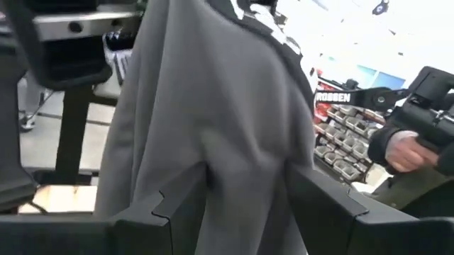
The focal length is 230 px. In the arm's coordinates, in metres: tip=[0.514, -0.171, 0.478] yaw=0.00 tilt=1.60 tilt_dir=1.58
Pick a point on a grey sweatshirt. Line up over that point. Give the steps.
Grey sweatshirt: at (206, 107)
Spot straight below the gripper: (250, 169)
Error right in the picture ≈ -0.029 m
Error up in the picture ≈ -0.001 m
Picture right, in the arm's axes = (cos(yaw), sin(yaw)) = (cos(0.00), sin(0.00)) = (1.000, 0.000)
Picture up, in the arm's axes = (-sin(yaw), cos(yaw)) = (0.000, 1.000)
Move = error right * picture right + error up * picture up = -0.029 * (1.000, 0.000) + (-0.001) * (0.000, 1.000) = (-0.029, -0.001) m
New position = tip + move = (0.514, -0.171) + (-0.029, -0.001) = (0.485, -0.172) m
Distance to move = sqrt((-0.029)^2 + (-0.001)^2) = 0.029 m
Lined up before moving (within 0.02 m)? 0.029 >= 0.02, so no
